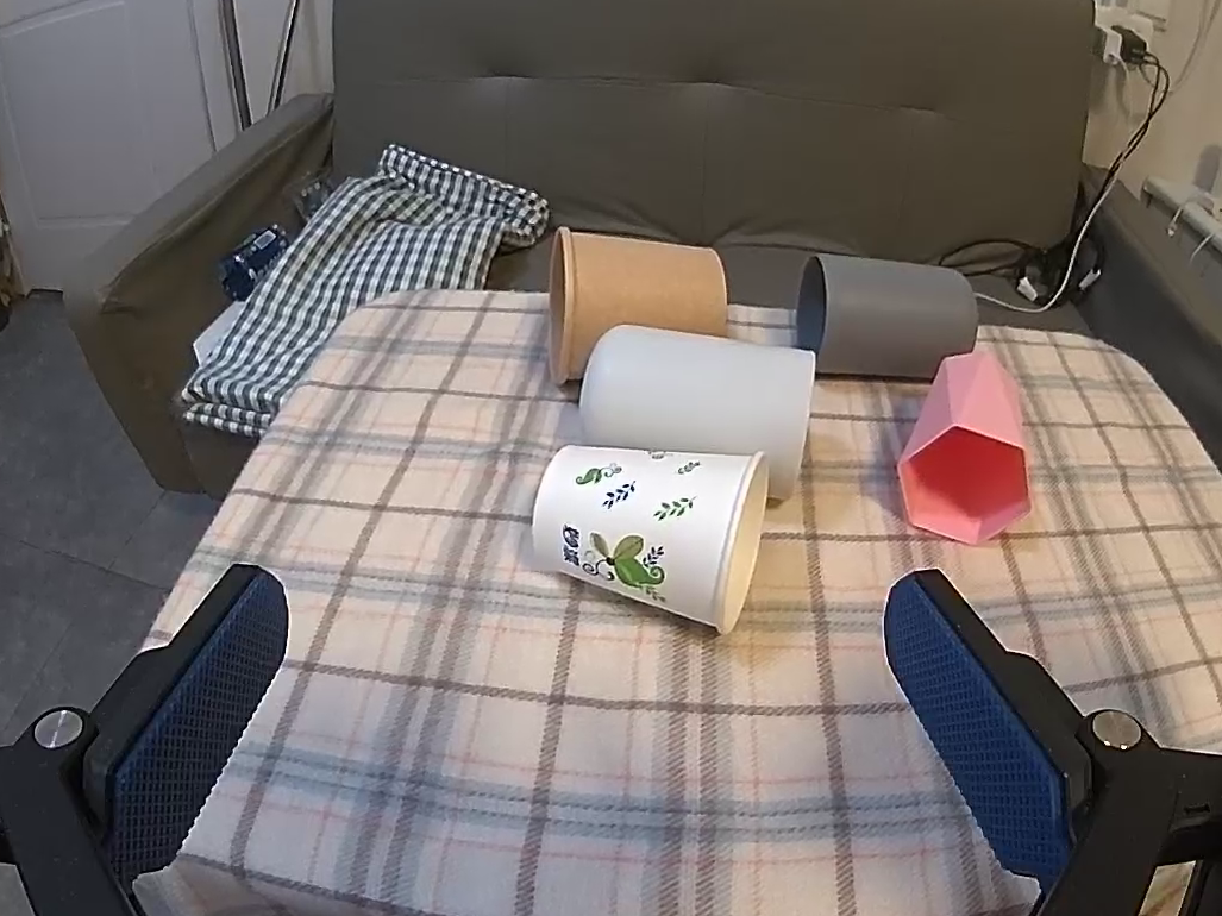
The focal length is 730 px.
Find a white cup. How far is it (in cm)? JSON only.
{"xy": [666, 531], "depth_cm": 25.2}
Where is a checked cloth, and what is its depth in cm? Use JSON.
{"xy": [415, 225], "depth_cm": 89.9}
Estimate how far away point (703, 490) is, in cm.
25.6
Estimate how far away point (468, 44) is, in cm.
97.7
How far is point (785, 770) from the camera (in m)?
0.227
